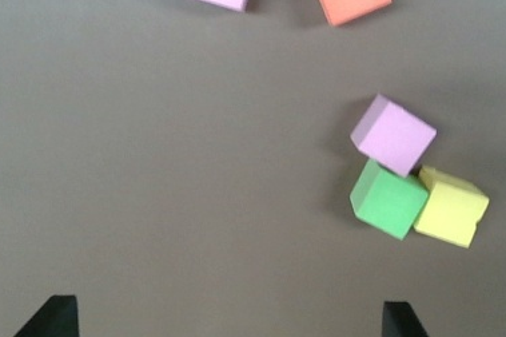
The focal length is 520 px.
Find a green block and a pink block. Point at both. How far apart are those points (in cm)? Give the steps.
Green block: pixel (387, 199), depth ≈ 55.9 cm
Pink block: pixel (390, 135), depth ≈ 54.1 cm
Gap across the image ≈ 6.9 cm
Depth gap = 55.9 - 54.1 = 1.8 cm
Distance = √(gap across the image² + depth gap²) = √(6.9² + 1.8²) = 7.1 cm
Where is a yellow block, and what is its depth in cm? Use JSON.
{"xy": [455, 205], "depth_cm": 55.1}
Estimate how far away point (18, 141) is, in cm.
61.9
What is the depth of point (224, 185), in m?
0.62
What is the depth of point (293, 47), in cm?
58.5
